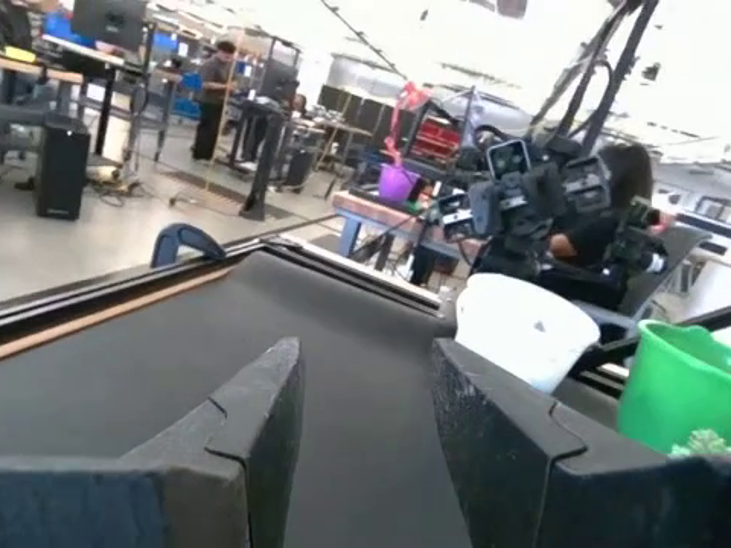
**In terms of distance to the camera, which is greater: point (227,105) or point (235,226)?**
Point (227,105)

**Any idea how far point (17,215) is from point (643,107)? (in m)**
4.94 m

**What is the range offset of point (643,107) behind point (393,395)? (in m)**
3.94 m

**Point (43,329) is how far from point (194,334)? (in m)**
0.14 m

